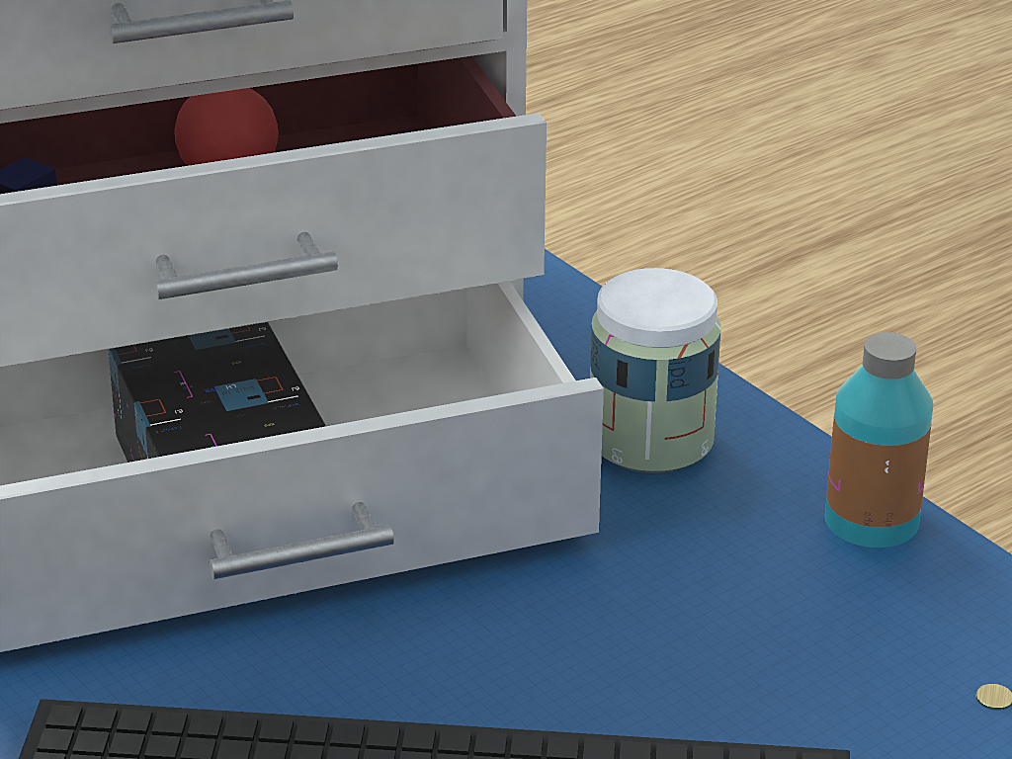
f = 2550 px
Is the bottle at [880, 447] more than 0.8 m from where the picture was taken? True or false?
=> True.
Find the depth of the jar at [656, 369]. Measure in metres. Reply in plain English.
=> Depth: 1.53 m.
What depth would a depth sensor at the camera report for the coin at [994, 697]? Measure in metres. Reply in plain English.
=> I'd say 1.40 m.
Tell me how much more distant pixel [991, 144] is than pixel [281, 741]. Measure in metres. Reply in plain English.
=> I'd say 2.42 m.
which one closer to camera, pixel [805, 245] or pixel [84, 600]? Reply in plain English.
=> Closer: pixel [84, 600]
